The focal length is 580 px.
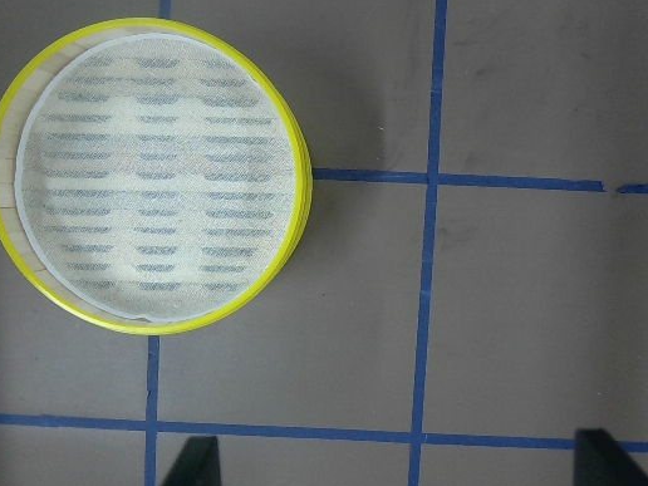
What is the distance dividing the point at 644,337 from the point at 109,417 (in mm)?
495

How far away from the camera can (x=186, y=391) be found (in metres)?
0.543

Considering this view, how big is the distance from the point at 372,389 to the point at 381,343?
4.4 cm

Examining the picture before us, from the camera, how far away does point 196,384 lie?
54.2cm

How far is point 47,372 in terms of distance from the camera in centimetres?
54.8

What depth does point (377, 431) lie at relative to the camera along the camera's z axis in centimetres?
53.7

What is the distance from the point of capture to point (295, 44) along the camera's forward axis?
0.506m

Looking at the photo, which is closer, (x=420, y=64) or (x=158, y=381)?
(x=420, y=64)

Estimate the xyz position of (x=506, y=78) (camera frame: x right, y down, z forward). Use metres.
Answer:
(0.161, -0.145, 0.499)

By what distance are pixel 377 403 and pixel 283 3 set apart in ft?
1.208

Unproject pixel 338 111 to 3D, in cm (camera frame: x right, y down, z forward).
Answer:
(1.3, -11.7, 51.0)

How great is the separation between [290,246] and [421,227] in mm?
145

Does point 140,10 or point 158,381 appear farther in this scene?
point 158,381

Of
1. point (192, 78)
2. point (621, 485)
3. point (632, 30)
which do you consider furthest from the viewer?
point (632, 30)

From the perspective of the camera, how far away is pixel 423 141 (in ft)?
1.668

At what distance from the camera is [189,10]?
0.508 metres

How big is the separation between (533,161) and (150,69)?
0.326m

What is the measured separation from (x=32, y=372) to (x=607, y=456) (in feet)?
1.772

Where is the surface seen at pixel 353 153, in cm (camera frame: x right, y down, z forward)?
(2.6, -7.9, 51.3)

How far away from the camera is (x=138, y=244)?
17.38 inches

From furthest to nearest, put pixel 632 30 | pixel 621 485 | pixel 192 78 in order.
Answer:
pixel 632 30, pixel 192 78, pixel 621 485

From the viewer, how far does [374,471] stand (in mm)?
541

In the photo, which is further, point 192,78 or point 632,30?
point 632,30
